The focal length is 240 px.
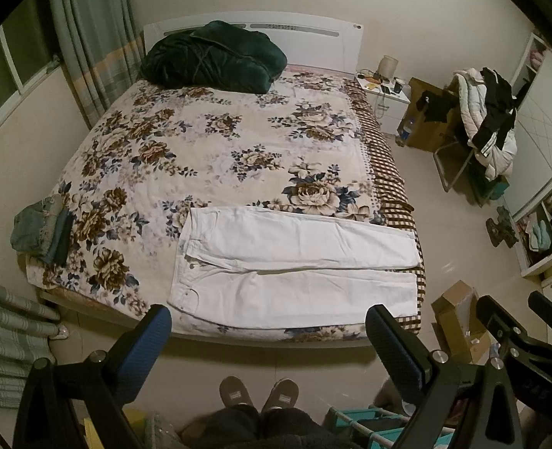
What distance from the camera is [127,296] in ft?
2.10

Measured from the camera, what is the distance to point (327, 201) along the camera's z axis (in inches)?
32.60

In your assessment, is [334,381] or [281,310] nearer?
[281,310]

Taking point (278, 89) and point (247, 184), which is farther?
point (278, 89)

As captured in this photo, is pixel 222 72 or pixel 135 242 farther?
pixel 222 72

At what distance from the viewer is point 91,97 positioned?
3.617 ft

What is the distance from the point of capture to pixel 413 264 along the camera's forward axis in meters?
0.71

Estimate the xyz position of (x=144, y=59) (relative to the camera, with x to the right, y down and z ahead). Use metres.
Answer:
(-1.031, -1.340, 1.357)

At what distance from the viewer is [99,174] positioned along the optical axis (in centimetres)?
86.1

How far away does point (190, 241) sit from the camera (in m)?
0.73

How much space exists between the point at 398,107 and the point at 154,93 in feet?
5.96

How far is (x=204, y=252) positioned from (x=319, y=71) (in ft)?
5.29

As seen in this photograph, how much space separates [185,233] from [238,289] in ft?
0.85

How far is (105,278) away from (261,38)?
1656 millimetres

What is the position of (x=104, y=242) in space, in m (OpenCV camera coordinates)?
(-0.632, 0.060, 0.712)

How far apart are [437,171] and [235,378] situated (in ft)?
7.42

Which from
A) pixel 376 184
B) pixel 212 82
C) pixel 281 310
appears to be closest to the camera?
pixel 281 310

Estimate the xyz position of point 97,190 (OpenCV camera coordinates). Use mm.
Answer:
(-773, -159, 819)

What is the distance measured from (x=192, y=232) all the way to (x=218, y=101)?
817mm

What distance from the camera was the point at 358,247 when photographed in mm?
738

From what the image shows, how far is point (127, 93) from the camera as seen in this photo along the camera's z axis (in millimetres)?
1250

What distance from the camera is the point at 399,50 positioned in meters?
1.40

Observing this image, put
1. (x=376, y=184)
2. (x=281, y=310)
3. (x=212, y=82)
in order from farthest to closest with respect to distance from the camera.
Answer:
(x=212, y=82) > (x=376, y=184) > (x=281, y=310)
